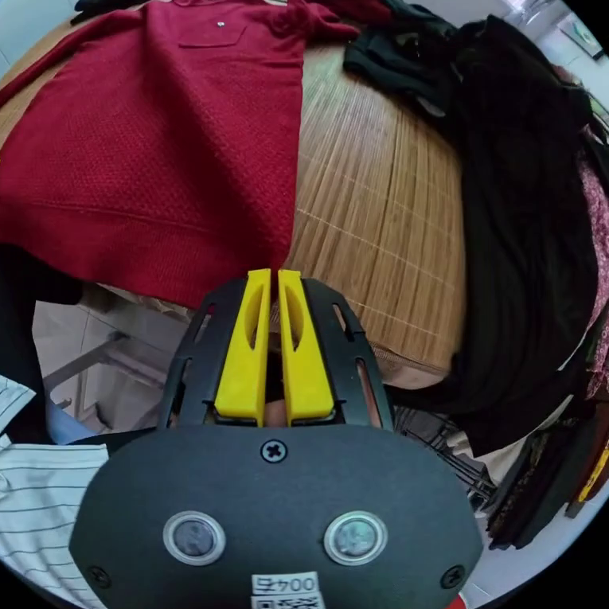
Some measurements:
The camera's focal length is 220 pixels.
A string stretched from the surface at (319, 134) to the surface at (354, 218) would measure 137 millimetres.
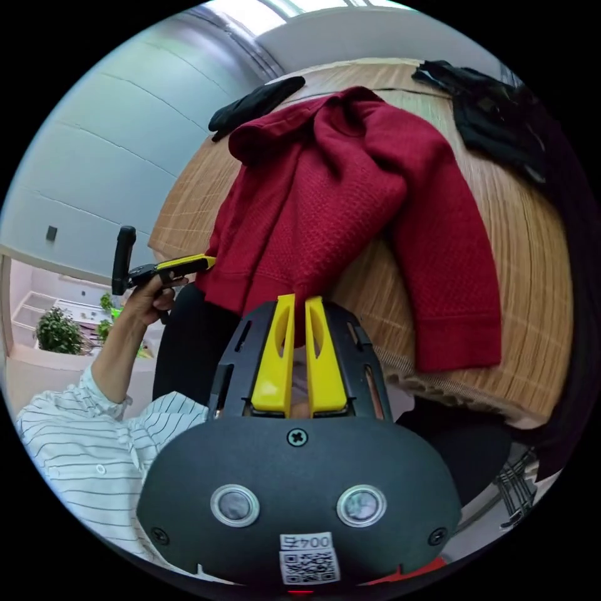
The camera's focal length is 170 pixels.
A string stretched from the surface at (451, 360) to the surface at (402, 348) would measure 70 millimetres.
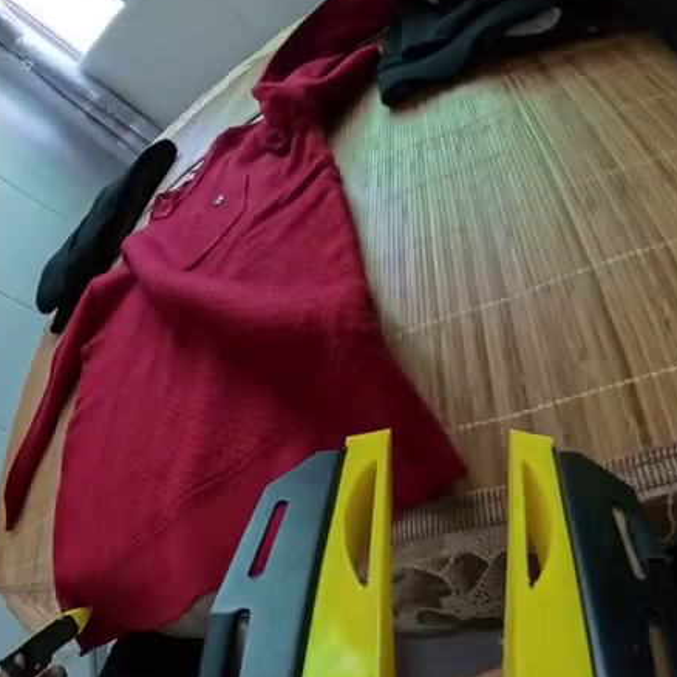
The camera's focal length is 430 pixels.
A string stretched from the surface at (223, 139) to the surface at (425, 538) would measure 856 millimetres.
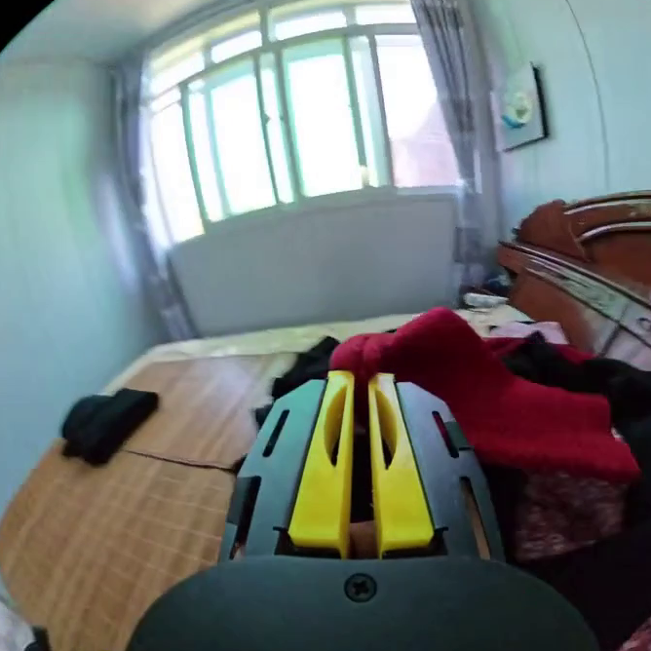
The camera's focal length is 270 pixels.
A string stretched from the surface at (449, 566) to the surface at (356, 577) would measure 20 millimetres.
